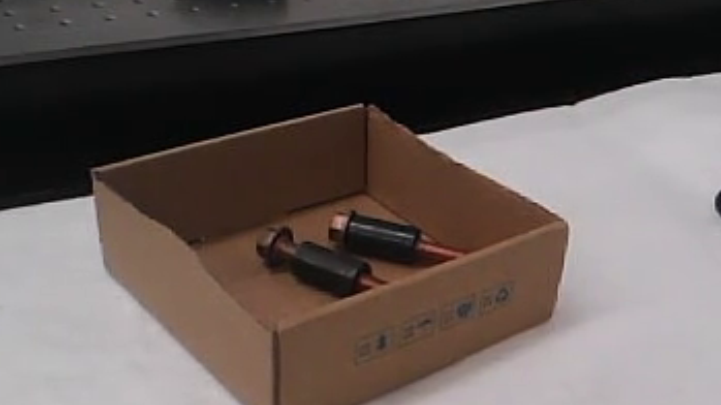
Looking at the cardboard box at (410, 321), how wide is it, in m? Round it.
Approximately 0.18 m.
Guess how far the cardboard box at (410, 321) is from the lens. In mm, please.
Approximately 398 mm.
